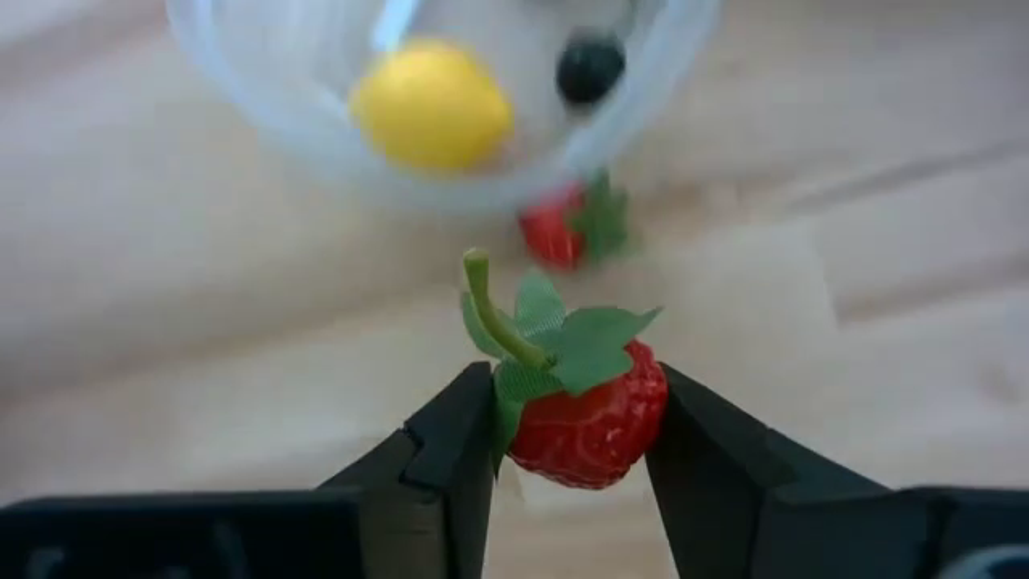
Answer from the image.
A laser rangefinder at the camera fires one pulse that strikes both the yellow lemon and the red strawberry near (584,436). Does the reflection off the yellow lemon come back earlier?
No.
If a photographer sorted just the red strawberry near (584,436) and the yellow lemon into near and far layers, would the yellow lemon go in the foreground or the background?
The background.
